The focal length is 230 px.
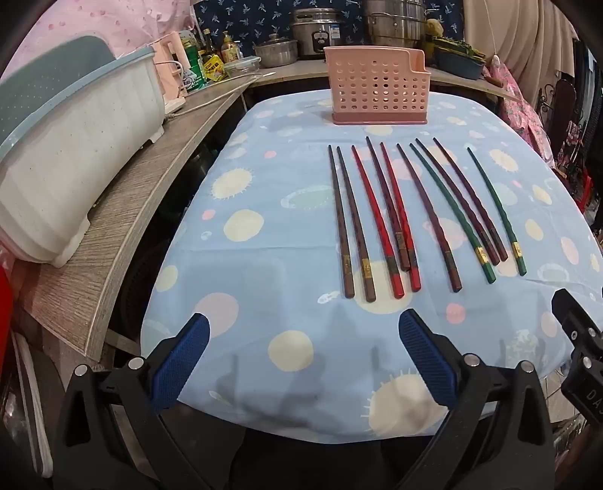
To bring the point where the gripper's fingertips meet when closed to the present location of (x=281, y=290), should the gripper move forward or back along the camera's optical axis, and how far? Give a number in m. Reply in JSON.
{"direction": "forward", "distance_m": 0.071}

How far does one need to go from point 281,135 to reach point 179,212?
358 millimetres

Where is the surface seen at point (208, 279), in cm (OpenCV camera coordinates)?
(-9.4, 3.6, 21.9)

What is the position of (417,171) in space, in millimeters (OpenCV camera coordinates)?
(152, -96, 269)

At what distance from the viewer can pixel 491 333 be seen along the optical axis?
0.14 metres

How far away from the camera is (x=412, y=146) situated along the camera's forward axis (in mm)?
302

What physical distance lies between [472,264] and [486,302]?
0.137 ft

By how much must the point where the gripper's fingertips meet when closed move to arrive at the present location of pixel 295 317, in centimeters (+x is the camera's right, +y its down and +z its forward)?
(-0.5, 2.5, 5.3)

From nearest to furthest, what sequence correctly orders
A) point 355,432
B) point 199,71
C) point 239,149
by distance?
1. point 355,432
2. point 239,149
3. point 199,71

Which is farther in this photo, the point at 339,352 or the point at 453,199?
the point at 453,199

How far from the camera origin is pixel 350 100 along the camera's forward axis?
337 millimetres

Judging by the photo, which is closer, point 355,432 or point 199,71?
point 355,432

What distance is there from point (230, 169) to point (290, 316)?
253 mm

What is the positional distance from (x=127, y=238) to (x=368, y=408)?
0.26 metres

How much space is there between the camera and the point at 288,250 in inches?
8.91

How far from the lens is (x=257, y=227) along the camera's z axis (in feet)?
0.83

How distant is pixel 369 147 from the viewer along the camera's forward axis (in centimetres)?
31.5

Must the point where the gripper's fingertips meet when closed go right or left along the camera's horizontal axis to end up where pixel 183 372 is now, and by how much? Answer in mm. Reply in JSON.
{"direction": "left", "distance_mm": 49}

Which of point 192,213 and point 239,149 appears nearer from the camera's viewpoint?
point 192,213

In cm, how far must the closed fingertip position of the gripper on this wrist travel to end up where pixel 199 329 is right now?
5.9

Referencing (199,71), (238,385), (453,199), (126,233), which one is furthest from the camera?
(199,71)

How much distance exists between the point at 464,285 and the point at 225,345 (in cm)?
21.8

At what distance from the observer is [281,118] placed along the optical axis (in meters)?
0.43

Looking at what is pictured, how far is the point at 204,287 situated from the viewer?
0.703 feet

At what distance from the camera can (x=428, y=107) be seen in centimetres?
40.5

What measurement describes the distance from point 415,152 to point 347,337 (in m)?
0.28

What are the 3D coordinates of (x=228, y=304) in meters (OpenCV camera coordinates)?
(-0.067, 0.055, 0.200)
